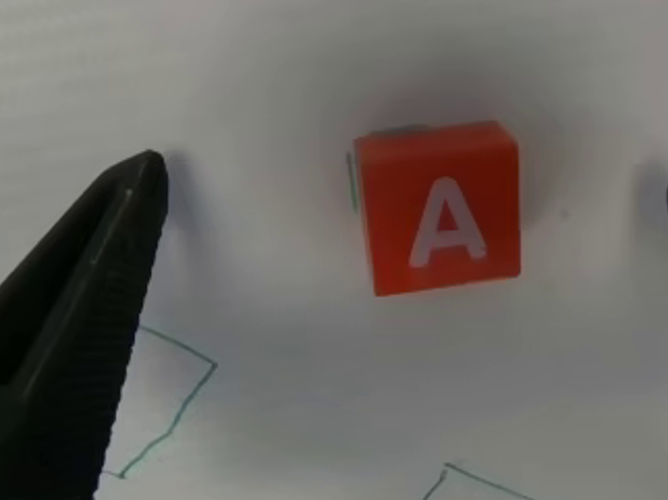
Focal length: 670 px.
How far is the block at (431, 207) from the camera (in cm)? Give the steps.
Physical span ≈ 2.9 cm
Edge pixels: (363, 216), (518, 196)
Span in pixels = sqrt((518 - 363)^2 + (216 - 196)^2) = 156 px
Depth = focal length * physical span / span in pixels = 670 * 2.9 / 156 = 12.5 cm
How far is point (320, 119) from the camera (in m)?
0.134
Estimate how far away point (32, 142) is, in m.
0.129
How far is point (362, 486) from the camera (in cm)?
16.9
